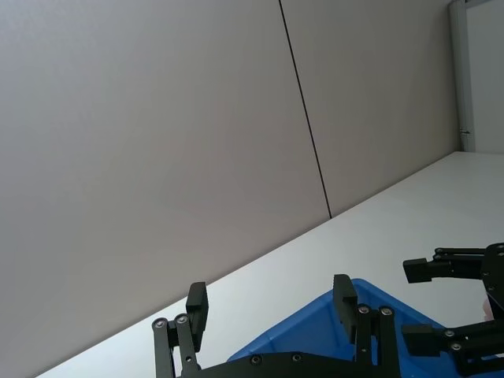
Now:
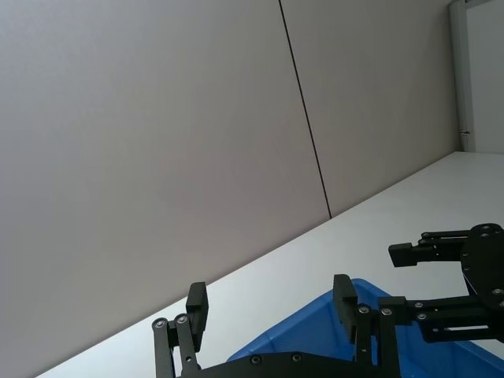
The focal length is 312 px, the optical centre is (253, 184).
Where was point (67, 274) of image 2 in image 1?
[66, 274]
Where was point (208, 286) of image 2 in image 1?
[208, 286]
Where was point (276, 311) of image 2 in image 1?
[276, 311]
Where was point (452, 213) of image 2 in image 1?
[452, 212]
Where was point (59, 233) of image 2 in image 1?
[59, 233]
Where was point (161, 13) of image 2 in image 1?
[160, 13]
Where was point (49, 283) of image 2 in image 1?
[48, 283]
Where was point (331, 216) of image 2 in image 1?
[331, 216]
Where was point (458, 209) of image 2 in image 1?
[459, 209]
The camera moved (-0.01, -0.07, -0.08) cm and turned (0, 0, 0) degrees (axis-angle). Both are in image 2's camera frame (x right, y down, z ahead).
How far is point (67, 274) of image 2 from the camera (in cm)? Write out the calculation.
Match in image 1: (66, 274)
Lens distortion: small
Without the rotation = (66, 274) rotated by (0, 0, 0) degrees = (66, 274)
Shift in x = 66 - 67 = -1 px, too small to triangulate
Estimated depth ≈ 44.4 cm
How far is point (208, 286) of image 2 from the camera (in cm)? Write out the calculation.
Match in image 1: (208, 286)
Lens distortion: small
Without the rotation = (208, 286) rotated by (0, 0, 0) degrees = (208, 286)
Shift in x = 208 - 208 = 0 px, too small to triangulate
Estimated depth ≈ 53.9 cm
